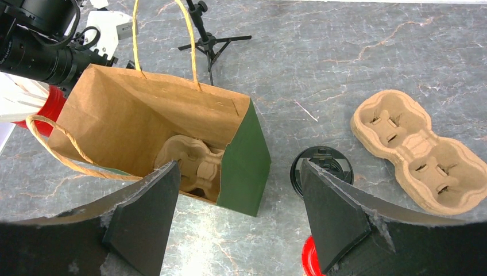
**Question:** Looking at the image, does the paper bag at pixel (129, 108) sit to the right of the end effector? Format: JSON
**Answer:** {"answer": false}

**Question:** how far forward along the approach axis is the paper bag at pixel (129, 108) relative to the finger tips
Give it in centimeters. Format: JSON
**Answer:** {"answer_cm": 19.1}

